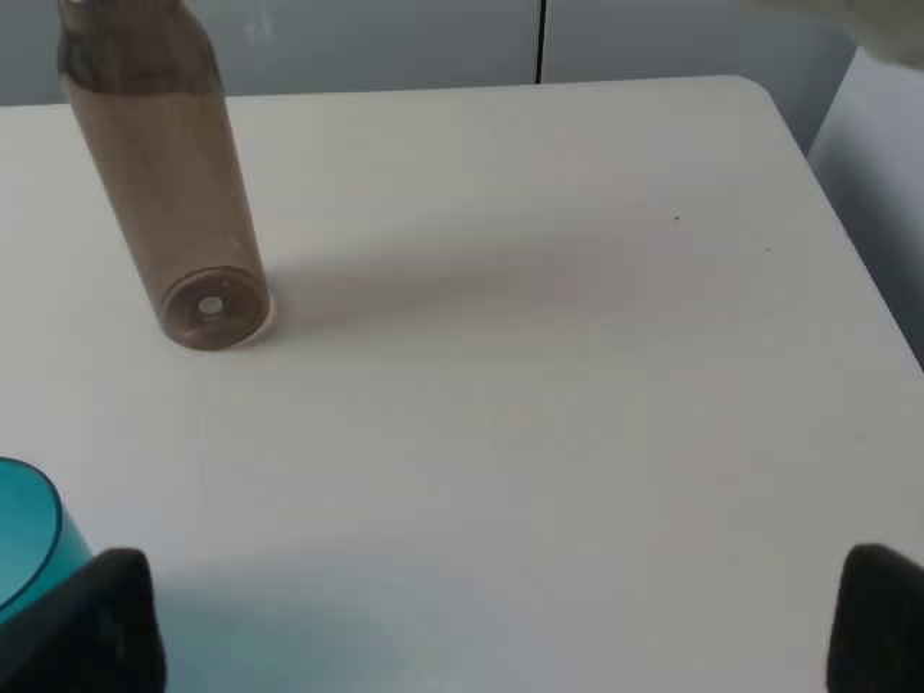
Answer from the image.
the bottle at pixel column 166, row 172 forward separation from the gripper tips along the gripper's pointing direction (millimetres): 290
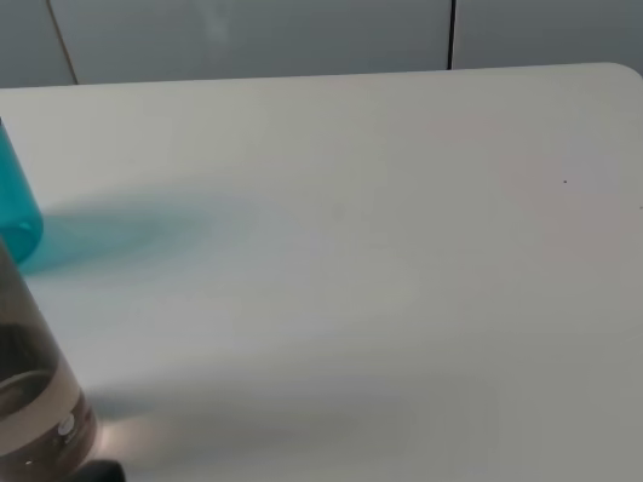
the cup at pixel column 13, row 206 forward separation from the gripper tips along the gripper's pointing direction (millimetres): 376
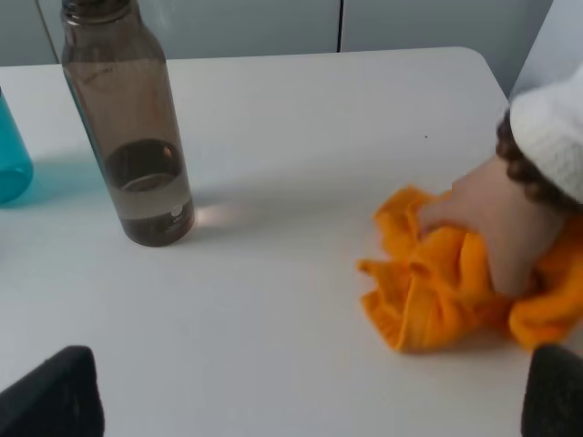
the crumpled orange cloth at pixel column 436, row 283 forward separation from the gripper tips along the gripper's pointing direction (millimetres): 232
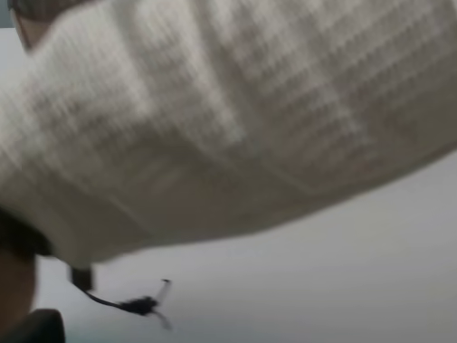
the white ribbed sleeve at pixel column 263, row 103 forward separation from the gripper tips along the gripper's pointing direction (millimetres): 74
